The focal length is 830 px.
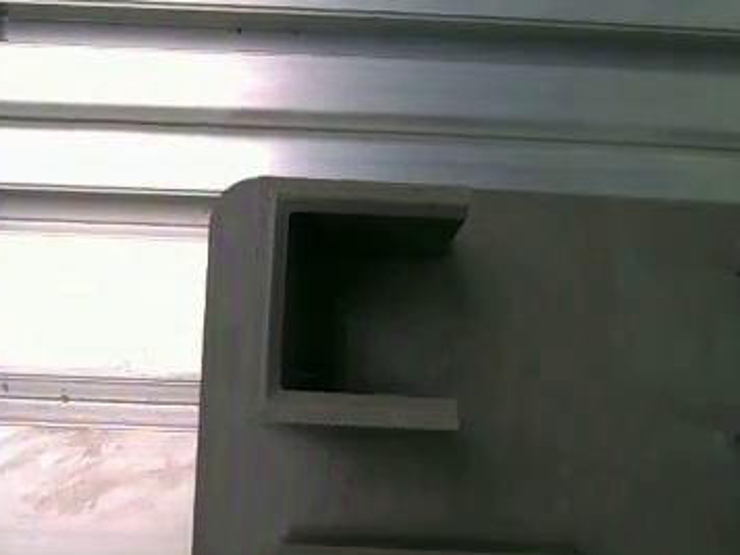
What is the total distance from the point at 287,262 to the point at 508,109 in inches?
2.83

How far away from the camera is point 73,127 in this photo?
0.18m

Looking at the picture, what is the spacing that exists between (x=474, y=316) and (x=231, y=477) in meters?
0.06

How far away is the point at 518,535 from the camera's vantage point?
16.2cm

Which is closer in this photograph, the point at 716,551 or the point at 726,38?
the point at 716,551

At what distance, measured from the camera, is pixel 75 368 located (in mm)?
171

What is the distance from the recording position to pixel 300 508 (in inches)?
6.36

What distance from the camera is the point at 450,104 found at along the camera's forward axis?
0.18 m

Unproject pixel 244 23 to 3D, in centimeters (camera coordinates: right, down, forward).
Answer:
(-2.7, -5.4, 18.2)

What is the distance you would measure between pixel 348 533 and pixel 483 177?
0.260ft

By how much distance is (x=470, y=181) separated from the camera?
0.583 ft

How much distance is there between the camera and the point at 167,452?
6.64 inches

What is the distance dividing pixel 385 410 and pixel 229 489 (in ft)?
0.17

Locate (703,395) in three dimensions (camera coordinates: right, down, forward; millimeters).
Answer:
(68, 24, 165)

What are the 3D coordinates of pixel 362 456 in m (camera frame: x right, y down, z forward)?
(-0.001, 0.036, 0.163)

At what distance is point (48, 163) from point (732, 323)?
0.480ft

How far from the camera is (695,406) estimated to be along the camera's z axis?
16.5 centimetres

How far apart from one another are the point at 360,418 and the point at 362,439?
0.04m

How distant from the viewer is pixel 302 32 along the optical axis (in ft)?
0.60
